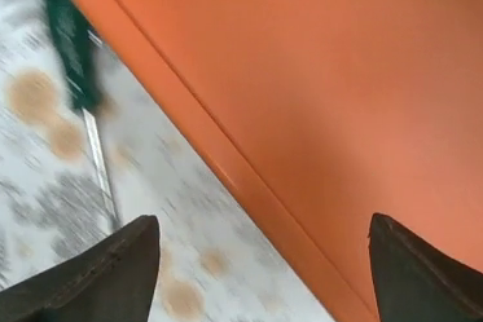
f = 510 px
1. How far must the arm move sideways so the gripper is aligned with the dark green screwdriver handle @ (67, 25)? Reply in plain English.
The side-to-side move that centers the gripper on the dark green screwdriver handle @ (67, 25) is 13.6 centimetres to the left.
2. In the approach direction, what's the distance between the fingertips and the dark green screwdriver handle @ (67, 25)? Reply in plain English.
Depth-wise, along the approach, the dark green screwdriver handle @ (67, 25) lies in front of the fingers by 20.9 centimetres.
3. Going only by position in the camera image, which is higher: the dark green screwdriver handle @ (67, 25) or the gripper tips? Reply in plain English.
In the camera image, the dark green screwdriver handle @ (67, 25) appears higher than the gripper tips.
